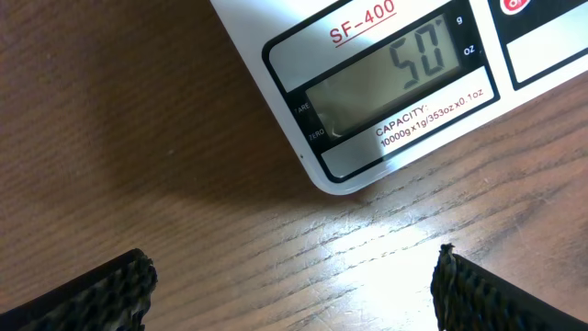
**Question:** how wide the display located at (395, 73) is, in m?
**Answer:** Approx. 0.019 m

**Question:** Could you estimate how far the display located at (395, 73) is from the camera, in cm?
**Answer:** Approx. 10.2 cm

